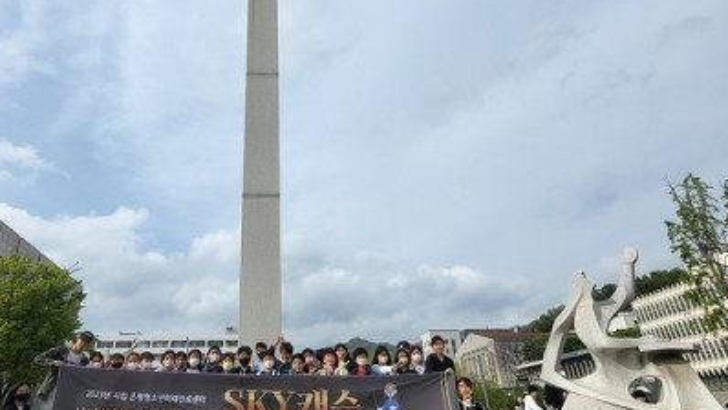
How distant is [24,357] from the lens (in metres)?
19.5

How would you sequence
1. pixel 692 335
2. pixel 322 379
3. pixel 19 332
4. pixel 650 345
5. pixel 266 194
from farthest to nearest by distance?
pixel 692 335 → pixel 19 332 → pixel 266 194 → pixel 322 379 → pixel 650 345

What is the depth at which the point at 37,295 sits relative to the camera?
20198 millimetres

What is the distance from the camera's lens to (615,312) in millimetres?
6620

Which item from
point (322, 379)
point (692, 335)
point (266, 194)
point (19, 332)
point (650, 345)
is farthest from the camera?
point (692, 335)

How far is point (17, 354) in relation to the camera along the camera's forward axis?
754 inches

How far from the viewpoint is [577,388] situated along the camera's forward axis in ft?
20.8

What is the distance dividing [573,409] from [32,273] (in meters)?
23.7

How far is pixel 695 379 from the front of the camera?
587 cm

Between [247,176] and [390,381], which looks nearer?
[390,381]

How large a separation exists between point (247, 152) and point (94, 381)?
8815 millimetres

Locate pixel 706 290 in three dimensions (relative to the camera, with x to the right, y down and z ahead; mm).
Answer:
(12043, 2964, 20615)

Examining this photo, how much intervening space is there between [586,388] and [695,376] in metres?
1.03

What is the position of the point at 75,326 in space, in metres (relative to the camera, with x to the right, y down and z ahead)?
(-14.48, 6.08, 22.68)

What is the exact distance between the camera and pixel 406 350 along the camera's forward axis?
8.62m

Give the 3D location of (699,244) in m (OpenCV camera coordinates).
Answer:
(11.15, 1.23, 19.36)

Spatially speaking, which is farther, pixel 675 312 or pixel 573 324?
pixel 675 312

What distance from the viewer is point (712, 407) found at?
574cm

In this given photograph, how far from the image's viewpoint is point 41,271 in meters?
21.7

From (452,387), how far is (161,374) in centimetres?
435

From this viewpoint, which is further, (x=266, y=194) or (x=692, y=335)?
(x=692, y=335)

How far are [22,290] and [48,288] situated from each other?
1.20m

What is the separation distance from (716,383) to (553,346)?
2537 inches
